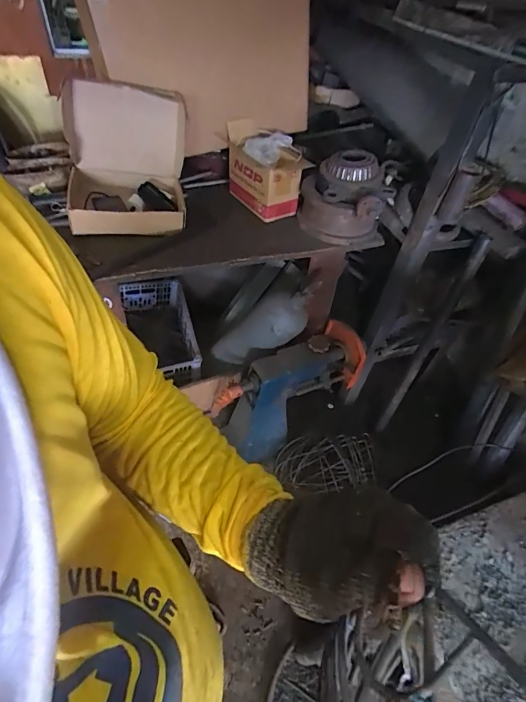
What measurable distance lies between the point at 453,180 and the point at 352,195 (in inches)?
8.62

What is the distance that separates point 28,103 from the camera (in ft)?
4.52

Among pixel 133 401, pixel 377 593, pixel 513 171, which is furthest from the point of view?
pixel 513 171

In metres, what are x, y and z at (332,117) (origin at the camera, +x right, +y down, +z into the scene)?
(0.251, -0.849, 1.411)

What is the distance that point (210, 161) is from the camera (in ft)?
3.91

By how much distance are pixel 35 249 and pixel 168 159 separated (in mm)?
940

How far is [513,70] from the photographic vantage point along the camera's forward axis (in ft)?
2.42

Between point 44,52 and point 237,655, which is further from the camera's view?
point 44,52

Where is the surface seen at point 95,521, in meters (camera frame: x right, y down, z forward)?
(-0.110, 0.111, 0.262)

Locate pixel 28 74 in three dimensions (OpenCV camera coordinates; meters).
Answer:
(-0.817, -0.962, 1.333)

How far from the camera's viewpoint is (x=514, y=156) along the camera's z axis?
117.5 centimetres

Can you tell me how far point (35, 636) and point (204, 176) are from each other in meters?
1.26

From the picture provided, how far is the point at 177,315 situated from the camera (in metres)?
1.57

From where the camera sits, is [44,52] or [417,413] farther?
[417,413]

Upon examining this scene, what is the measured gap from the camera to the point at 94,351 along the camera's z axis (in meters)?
0.27

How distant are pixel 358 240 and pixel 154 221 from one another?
52.3 centimetres

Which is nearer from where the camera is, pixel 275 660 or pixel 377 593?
pixel 377 593

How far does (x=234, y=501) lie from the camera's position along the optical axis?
0.30 meters

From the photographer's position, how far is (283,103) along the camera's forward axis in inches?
42.81

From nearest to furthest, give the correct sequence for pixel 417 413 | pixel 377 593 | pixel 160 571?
pixel 377 593 < pixel 160 571 < pixel 417 413

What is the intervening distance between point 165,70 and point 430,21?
2.615 ft

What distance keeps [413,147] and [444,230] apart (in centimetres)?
40.8

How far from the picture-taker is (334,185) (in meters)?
0.97
